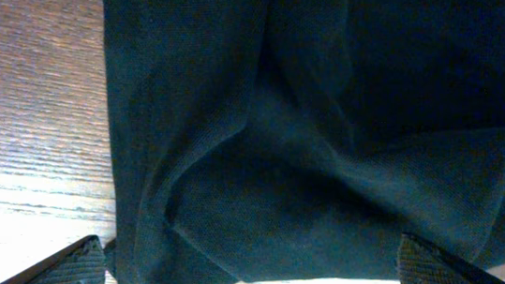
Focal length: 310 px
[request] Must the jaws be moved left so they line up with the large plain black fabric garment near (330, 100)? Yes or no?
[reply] no
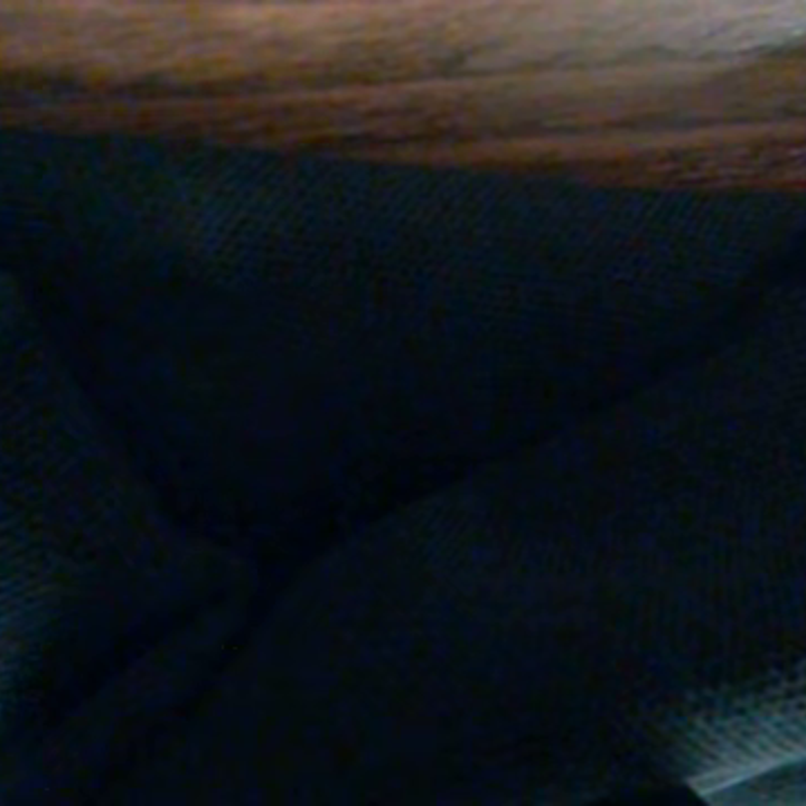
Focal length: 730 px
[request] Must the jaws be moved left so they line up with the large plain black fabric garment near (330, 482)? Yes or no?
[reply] yes
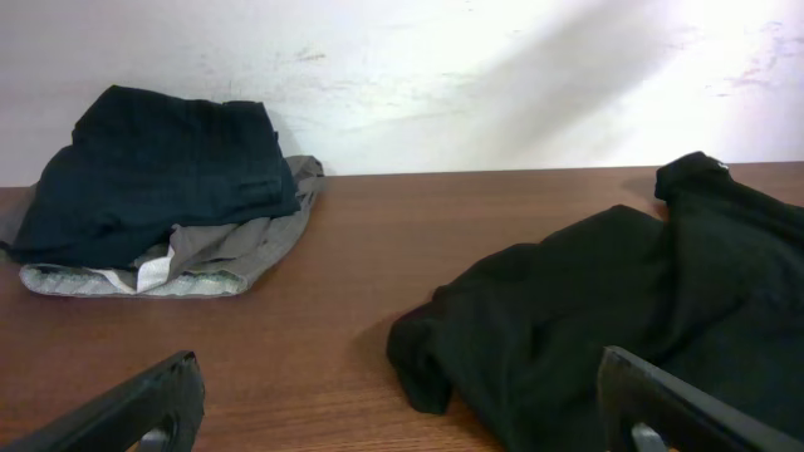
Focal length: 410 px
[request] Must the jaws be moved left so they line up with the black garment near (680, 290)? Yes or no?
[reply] no
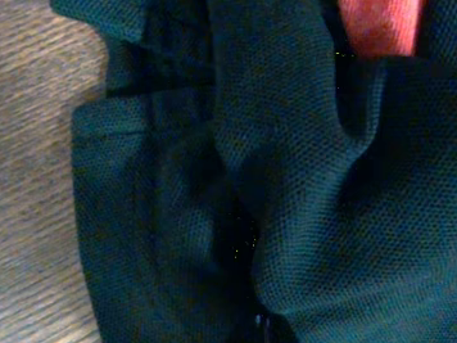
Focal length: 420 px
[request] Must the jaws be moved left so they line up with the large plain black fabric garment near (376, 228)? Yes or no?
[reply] no
